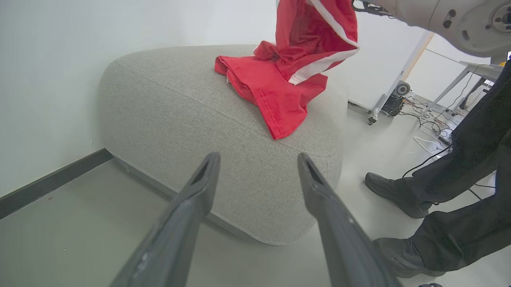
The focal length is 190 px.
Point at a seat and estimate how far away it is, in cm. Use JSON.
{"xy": [179, 103], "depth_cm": 36.9}
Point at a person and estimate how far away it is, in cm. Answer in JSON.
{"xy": [399, 191], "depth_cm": 80.7}
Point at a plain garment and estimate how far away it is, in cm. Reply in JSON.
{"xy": [276, 99], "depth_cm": 34.5}
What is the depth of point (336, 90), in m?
0.66
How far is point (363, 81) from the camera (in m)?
1.55
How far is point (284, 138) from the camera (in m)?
0.35
